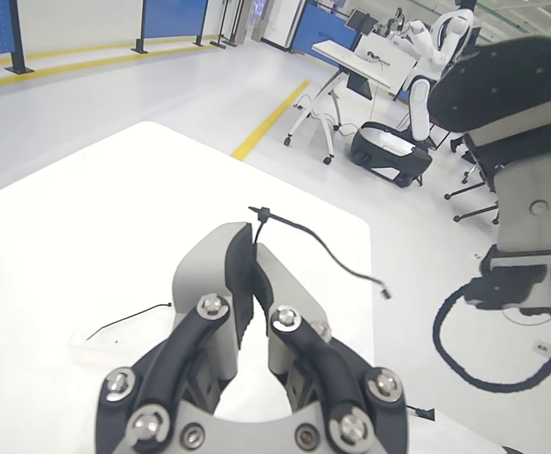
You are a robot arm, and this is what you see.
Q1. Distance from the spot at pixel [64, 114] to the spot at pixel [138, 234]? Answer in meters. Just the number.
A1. 1.90

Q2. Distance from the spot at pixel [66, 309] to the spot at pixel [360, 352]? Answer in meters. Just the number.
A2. 0.39

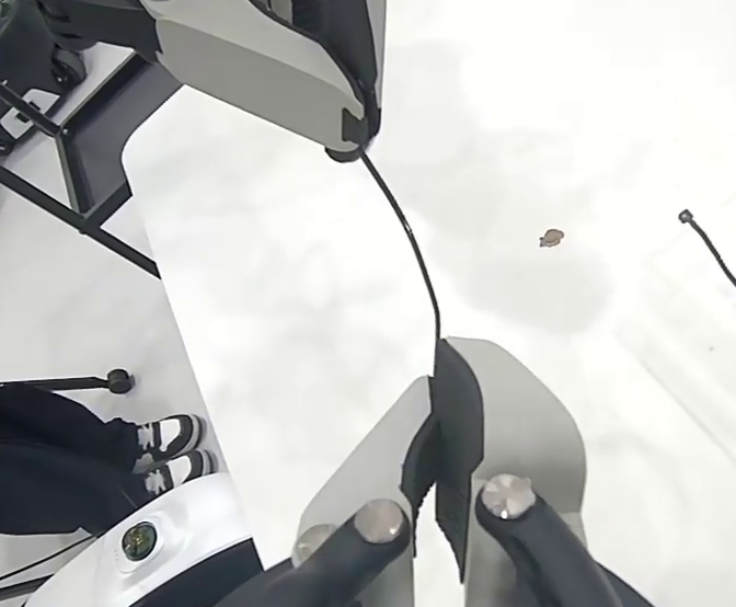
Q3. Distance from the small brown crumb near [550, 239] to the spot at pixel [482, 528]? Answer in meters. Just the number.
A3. 0.25

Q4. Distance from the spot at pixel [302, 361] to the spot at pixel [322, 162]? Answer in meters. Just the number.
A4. 0.16

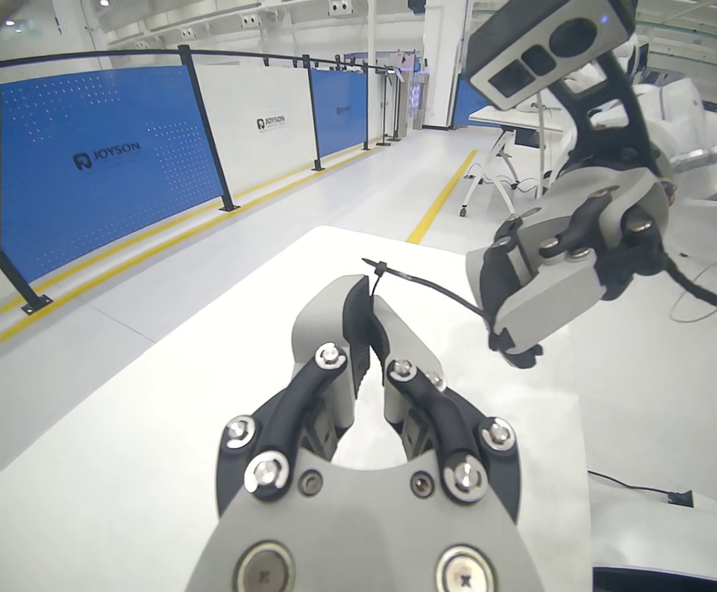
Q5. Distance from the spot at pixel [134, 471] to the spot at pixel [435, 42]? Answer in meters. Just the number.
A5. 6.07

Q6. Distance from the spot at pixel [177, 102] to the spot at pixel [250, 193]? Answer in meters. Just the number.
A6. 0.98

